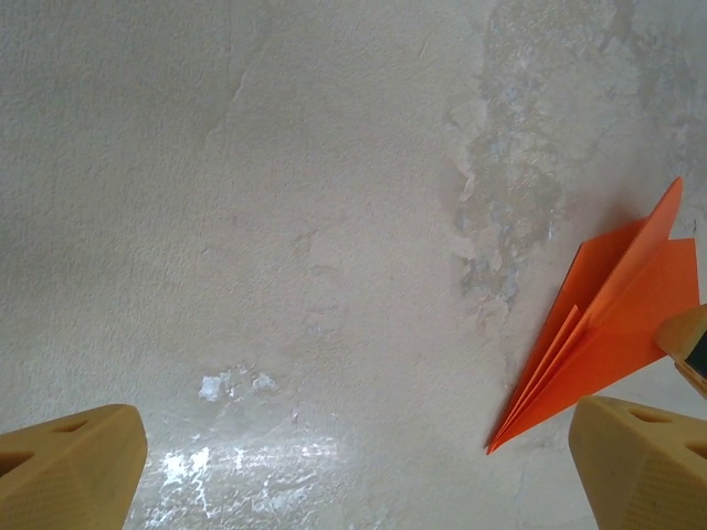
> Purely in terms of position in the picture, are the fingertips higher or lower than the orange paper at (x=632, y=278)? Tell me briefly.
In the picture, the fingertips appear lower than the orange paper at (x=632, y=278).
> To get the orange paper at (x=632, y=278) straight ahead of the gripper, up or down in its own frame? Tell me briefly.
Shift down.
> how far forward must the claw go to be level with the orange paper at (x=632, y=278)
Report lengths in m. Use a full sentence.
Along the tool axis, the orange paper at (x=632, y=278) sits beyond the tool tip by 0.17 m.
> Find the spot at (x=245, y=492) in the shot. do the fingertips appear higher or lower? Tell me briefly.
In the shot, the fingertips appear higher than the spot at (x=245, y=492).
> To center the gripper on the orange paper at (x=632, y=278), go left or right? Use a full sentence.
To grasp the orange paper at (x=632, y=278), the jaws have to slide right.
